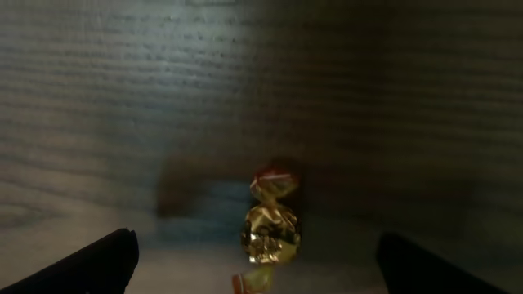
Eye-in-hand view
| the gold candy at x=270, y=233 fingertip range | 0.4cm |
